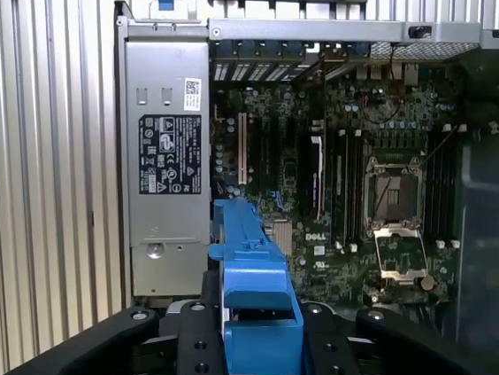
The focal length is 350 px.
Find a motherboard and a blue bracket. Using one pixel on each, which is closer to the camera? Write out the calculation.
Motherboard: at (344, 161), depth ~ 43.9 cm
Blue bracket: at (262, 347), depth ~ 10.1 cm
Comparison: 10.1 < 43.9
Closer to the camera: blue bracket
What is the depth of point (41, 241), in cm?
46.3
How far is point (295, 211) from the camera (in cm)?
44.5
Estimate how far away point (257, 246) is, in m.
0.134
